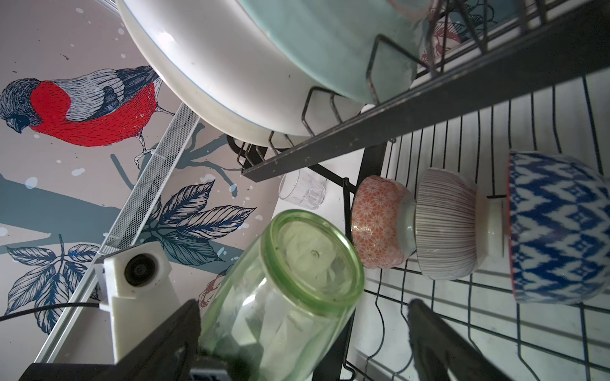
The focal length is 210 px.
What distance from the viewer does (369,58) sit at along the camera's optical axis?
9.4 cm

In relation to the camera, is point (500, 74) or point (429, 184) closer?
point (500, 74)

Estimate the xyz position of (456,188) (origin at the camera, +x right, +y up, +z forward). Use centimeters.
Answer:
(13.7, -0.1, 19.3)

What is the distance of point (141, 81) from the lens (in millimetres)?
589

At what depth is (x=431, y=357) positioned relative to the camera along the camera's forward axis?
0.079m

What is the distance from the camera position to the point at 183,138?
0.594 meters

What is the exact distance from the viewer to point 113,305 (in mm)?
149

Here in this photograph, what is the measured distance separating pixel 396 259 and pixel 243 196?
580 mm

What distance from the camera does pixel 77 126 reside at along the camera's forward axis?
0.514 metres

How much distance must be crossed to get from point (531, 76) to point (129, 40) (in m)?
0.824

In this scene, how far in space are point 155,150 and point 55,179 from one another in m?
0.208

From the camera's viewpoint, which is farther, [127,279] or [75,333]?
[75,333]

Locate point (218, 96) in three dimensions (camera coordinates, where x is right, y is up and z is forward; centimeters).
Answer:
(-4.5, 4.4, 11.1)

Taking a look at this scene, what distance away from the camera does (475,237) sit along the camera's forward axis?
18.1 centimetres

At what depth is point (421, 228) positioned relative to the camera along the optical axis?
19.1 cm

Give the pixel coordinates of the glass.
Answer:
(287, 290)

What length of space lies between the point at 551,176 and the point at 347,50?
0.517ft

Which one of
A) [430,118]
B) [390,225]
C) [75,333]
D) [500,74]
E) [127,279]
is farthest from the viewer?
[75,333]
